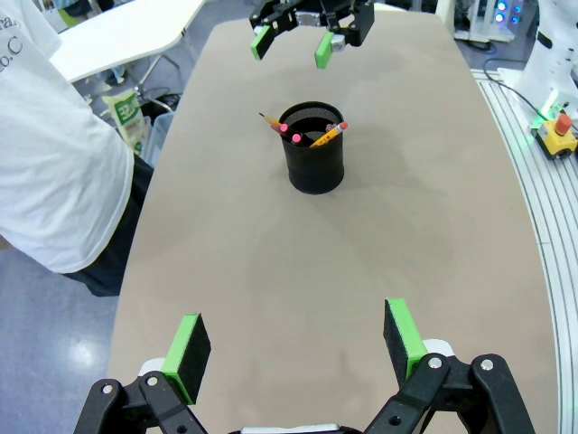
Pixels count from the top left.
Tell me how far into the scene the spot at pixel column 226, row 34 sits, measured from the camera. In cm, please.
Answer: Depth: 72.7cm.
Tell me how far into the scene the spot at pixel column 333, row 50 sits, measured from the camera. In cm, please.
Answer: Depth: 31.8cm.
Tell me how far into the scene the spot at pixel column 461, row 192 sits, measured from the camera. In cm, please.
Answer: Depth: 43.5cm.
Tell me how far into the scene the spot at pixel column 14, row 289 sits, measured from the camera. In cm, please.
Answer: Depth: 158.6cm.
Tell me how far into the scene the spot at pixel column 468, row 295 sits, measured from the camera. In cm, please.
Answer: Depth: 36.6cm.
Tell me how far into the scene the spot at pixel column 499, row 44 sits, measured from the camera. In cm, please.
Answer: Depth: 202.9cm.
